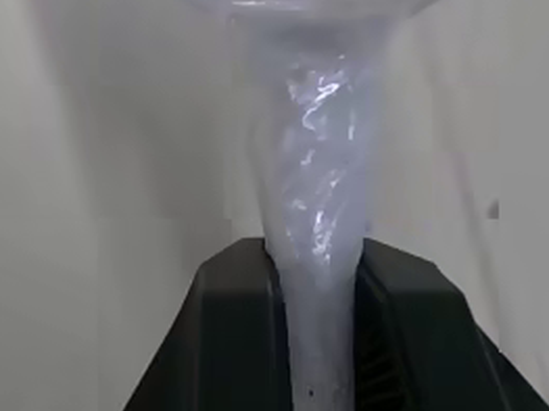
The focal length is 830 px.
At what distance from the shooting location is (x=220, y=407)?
0.209 ft

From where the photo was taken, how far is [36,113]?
13.9 cm

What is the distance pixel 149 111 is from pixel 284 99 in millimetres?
48

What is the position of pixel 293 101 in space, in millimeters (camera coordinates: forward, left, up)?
(105, -2, 13)

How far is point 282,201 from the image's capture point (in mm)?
89

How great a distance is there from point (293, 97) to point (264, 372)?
47 mm

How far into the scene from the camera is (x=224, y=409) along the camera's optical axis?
2.50 inches

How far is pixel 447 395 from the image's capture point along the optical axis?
0.221ft

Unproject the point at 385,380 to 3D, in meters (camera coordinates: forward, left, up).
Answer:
(0.073, -0.010, -0.015)

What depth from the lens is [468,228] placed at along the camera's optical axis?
17.1 centimetres

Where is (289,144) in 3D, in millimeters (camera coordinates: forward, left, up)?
(99, -2, 7)

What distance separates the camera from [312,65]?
106 millimetres

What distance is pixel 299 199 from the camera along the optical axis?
8.9cm

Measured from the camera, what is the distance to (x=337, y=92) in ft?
0.340

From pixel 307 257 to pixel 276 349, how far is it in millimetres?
16
